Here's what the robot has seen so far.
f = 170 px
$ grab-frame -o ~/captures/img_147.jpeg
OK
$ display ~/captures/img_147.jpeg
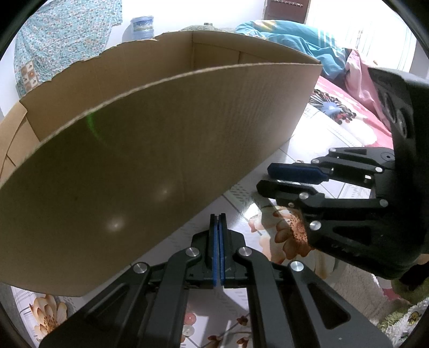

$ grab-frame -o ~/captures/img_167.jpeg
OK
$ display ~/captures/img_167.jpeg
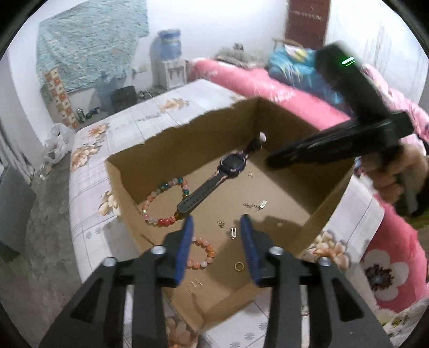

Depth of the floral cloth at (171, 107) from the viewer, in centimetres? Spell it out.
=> Forty-nine centimetres
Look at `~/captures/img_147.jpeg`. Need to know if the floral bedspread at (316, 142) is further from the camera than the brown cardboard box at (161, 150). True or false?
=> True
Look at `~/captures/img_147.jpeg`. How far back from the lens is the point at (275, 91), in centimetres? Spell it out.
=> Eight centimetres
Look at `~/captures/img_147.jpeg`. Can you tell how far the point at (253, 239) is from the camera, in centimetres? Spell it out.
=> Thirteen centimetres
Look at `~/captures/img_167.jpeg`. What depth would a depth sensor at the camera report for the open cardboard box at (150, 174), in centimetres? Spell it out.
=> Twenty-five centimetres
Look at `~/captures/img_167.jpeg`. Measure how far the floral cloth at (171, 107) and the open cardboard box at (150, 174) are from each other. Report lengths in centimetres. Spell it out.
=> Thirty-three centimetres
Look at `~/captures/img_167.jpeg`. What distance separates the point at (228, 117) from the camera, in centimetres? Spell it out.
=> Twenty-eight centimetres
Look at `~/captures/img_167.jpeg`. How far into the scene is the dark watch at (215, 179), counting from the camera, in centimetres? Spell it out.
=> Twenty-nine centimetres
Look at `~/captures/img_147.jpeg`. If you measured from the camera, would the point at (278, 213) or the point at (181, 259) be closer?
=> The point at (181, 259)
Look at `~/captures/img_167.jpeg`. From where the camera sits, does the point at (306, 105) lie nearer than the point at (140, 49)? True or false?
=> True
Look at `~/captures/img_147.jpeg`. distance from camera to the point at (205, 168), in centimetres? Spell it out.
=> Nine centimetres
